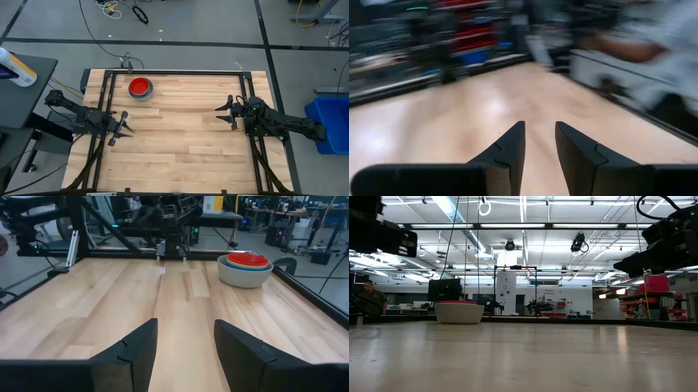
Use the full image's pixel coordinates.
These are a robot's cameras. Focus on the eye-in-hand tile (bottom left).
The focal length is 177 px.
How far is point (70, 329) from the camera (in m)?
0.338
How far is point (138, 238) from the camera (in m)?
1.078
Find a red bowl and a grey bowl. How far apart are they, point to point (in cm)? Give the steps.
Red bowl: at (248, 258), depth ≈ 54.0 cm
Grey bowl: at (245, 274), depth ≈ 47.7 cm
Gap in the image plane ≈ 6.6 cm
Depth gap = 54.0 - 47.7 = 6.3 cm
Distance = sqrt(gap in the image plane^2 + depth gap^2) = sqrt(6.6^2 + 6.3^2) = 9.1 cm
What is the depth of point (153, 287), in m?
0.502
